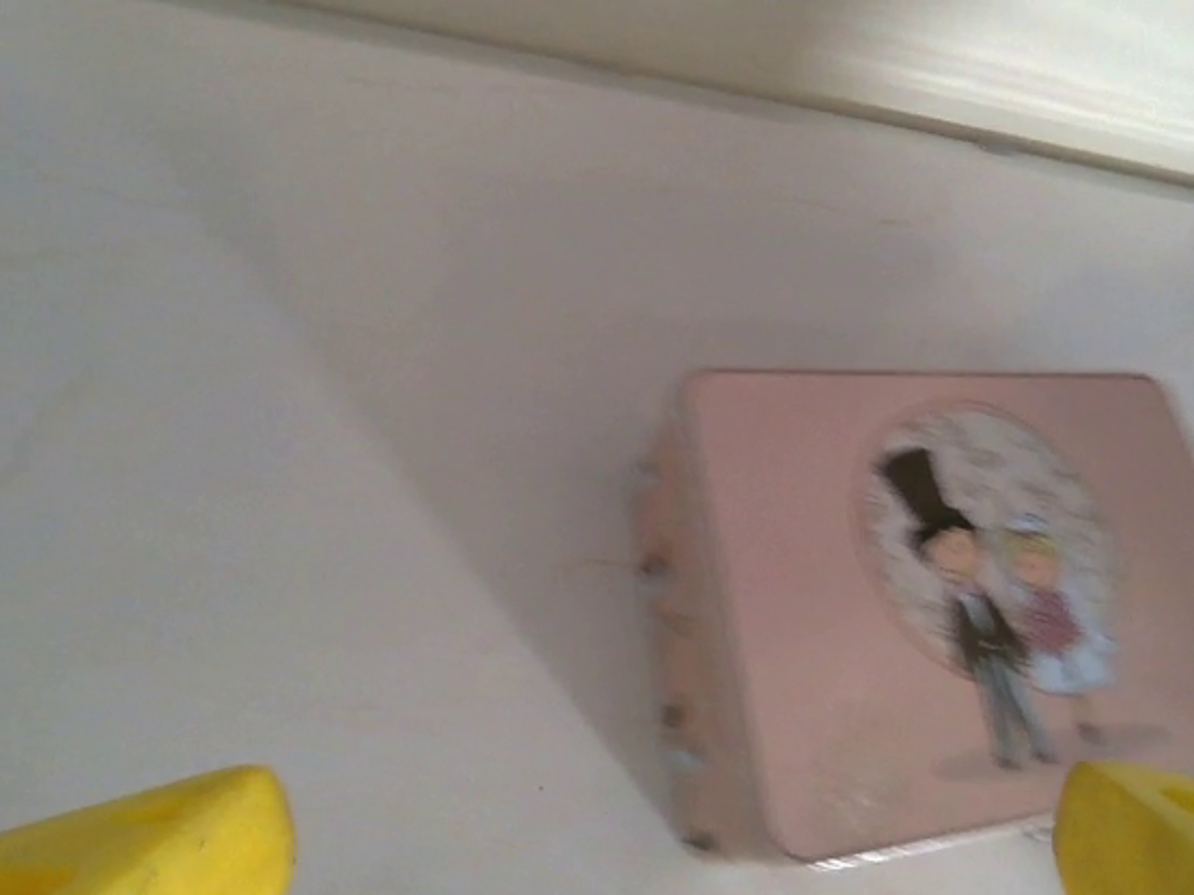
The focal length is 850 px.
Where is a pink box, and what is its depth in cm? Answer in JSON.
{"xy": [949, 589], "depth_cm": 31.2}
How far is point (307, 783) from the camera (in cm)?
30.6
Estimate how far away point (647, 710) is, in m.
0.35
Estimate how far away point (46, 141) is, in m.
0.38
